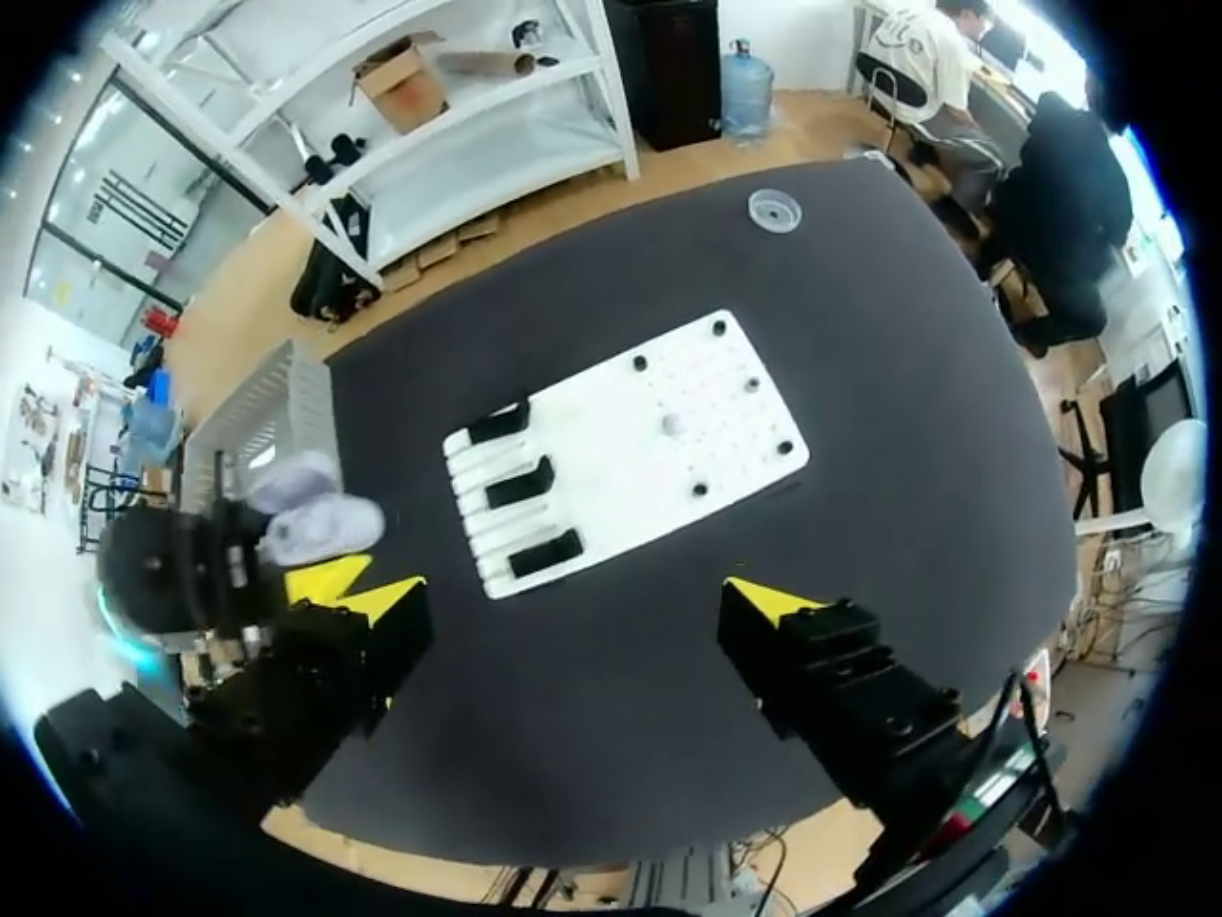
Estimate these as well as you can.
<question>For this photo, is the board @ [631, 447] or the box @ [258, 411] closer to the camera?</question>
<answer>board</answer>
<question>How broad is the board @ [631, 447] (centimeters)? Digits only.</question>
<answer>15.9</answer>
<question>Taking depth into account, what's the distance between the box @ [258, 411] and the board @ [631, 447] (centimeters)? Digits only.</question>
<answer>52.8</answer>
